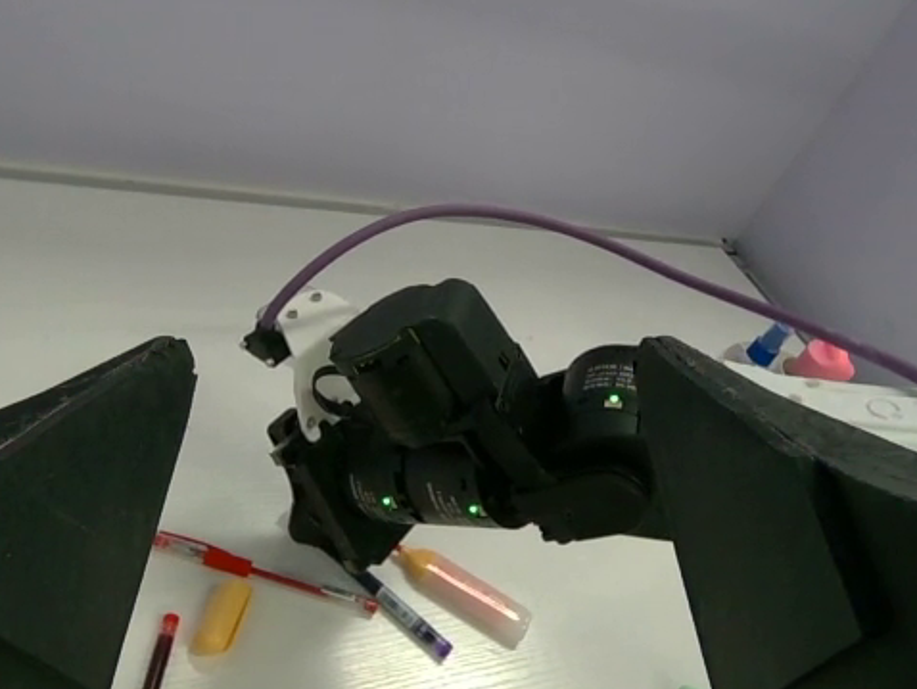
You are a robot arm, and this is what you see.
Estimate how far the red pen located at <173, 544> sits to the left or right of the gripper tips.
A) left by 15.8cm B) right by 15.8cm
A
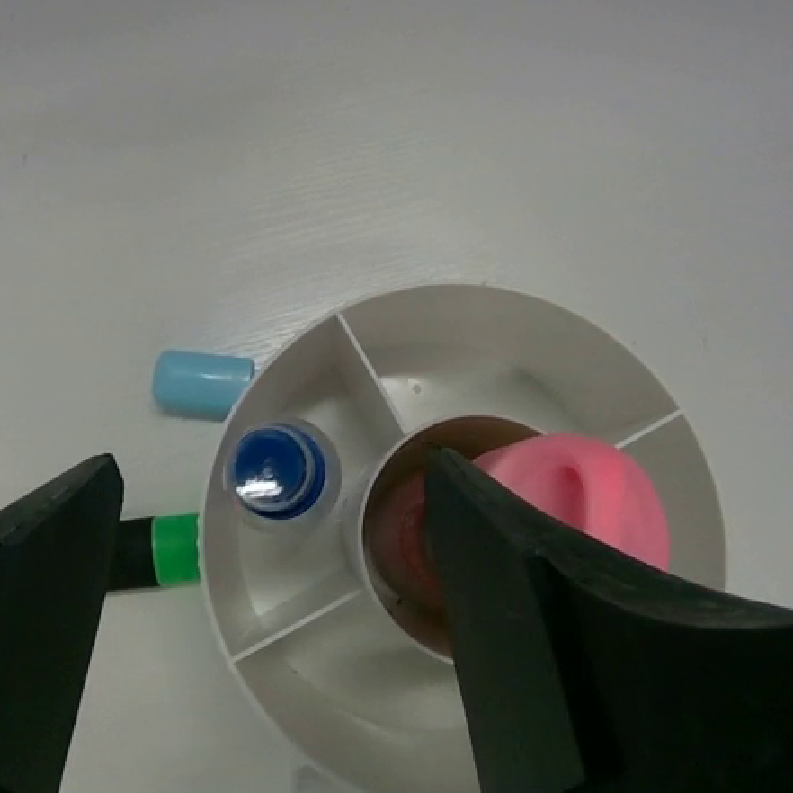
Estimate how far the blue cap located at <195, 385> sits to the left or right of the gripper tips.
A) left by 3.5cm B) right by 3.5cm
A
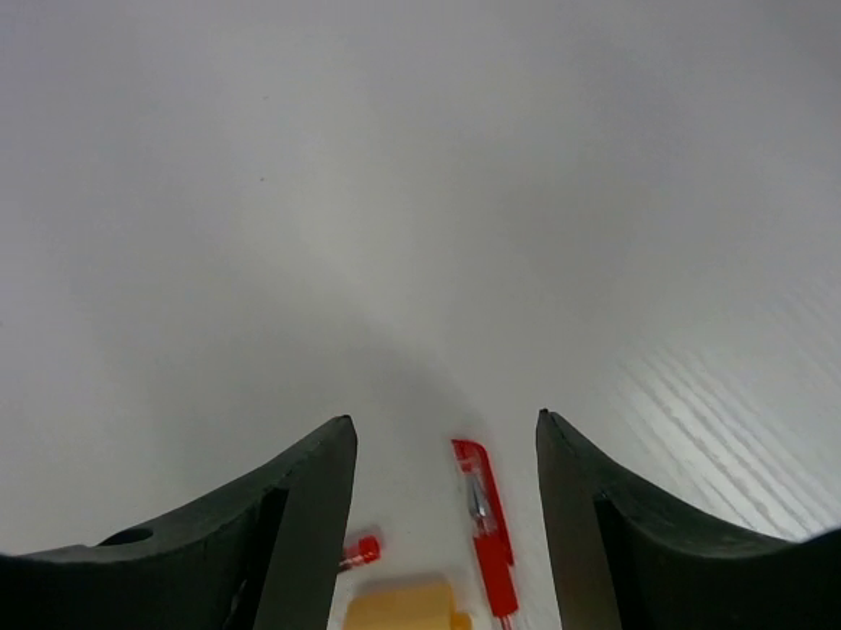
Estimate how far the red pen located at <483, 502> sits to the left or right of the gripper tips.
right by 1.2cm
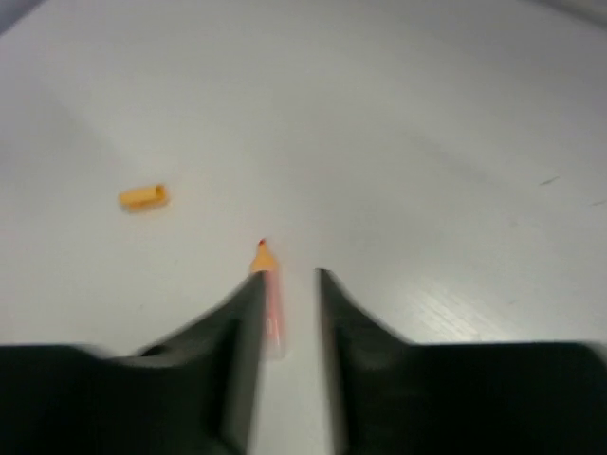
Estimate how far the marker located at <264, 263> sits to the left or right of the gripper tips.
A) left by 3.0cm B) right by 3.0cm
A
